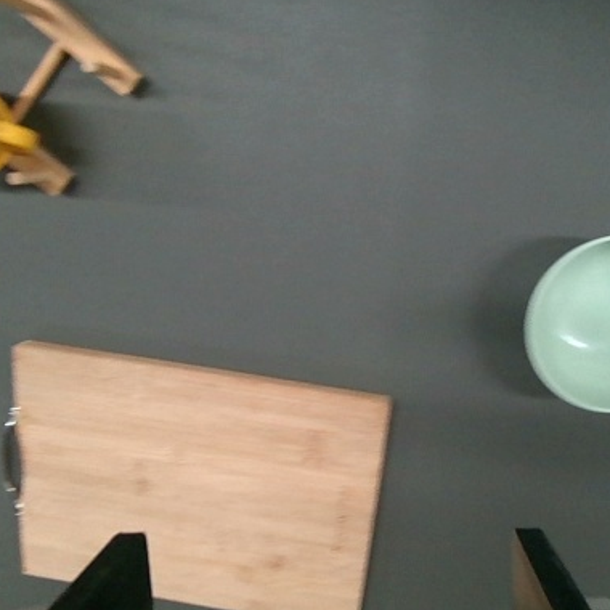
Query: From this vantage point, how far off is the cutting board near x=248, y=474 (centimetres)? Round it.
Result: Roughly 55 centimetres
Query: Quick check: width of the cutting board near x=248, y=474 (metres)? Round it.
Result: Roughly 0.33 metres
